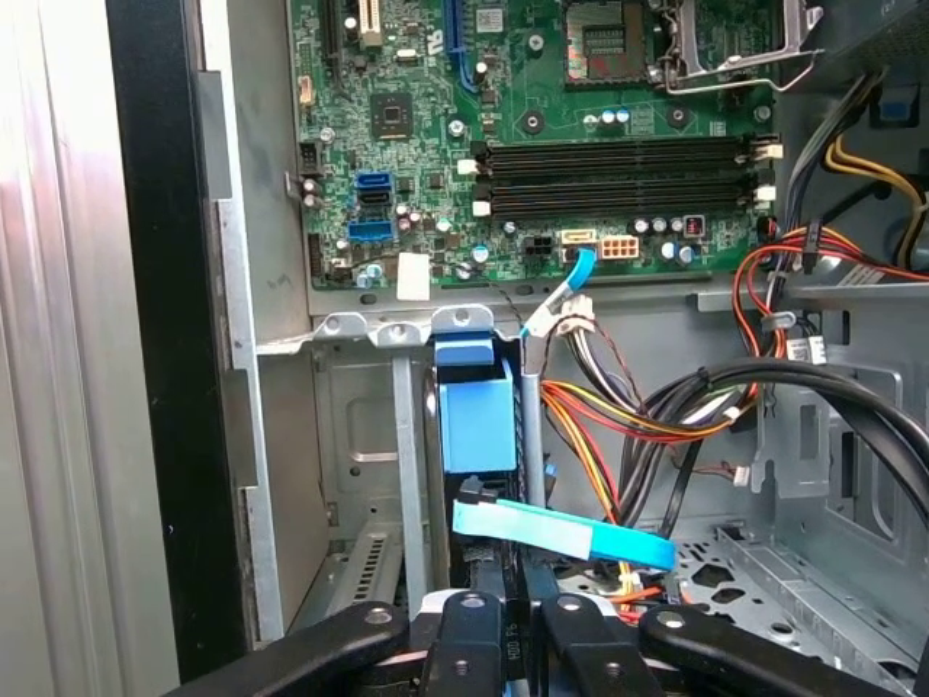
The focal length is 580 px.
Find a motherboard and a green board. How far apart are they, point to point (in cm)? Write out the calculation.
Motherboard: pixel (491, 138), depth ≈ 29.4 cm
Green board: pixel (520, 37), depth ≈ 29.0 cm
Difference in the image plane ≈ 5.3 cm
Depth difference = 29.4 - 29.0 = 0.4 cm
Distance = sqrt(difference in the image plane^2 + depth difference^2) = sqrt(5.3^2 + 0.4^2) = 5.3 cm
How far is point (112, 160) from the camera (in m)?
0.310
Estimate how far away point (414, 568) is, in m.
0.172
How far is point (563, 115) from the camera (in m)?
0.293
